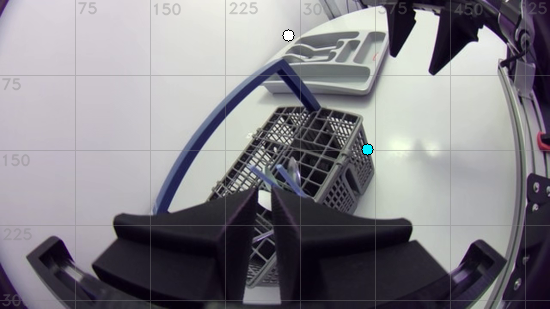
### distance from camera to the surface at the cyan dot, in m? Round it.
0.23 m

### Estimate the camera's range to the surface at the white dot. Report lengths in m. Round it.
0.94 m

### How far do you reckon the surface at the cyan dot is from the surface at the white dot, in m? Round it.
0.91 m

